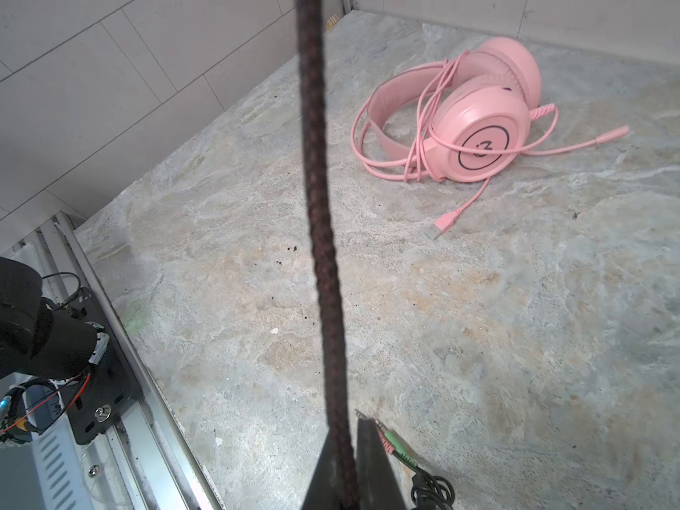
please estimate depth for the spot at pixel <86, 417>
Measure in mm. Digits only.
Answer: 308
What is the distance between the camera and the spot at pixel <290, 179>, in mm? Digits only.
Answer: 441
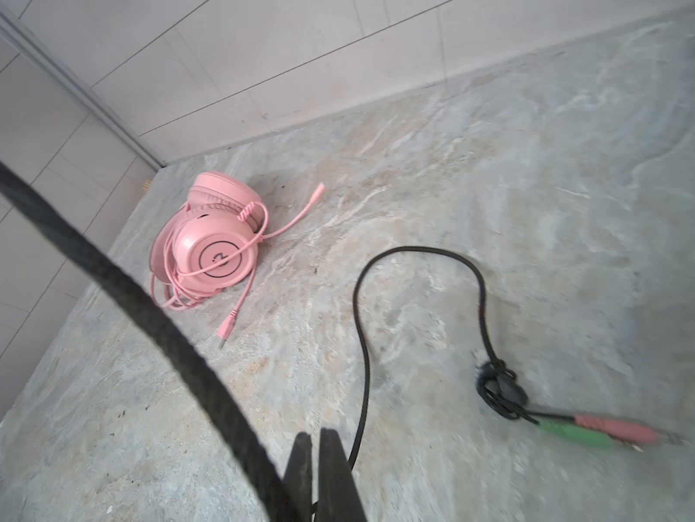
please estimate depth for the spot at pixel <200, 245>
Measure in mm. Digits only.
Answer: 325
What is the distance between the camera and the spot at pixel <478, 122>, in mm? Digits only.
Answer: 366
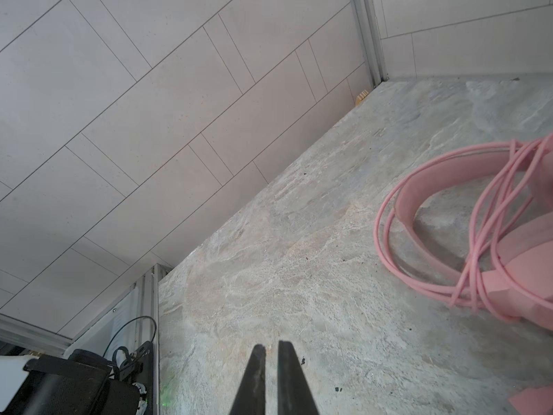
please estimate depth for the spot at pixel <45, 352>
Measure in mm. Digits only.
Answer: 527
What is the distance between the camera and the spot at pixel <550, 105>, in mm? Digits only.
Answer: 321
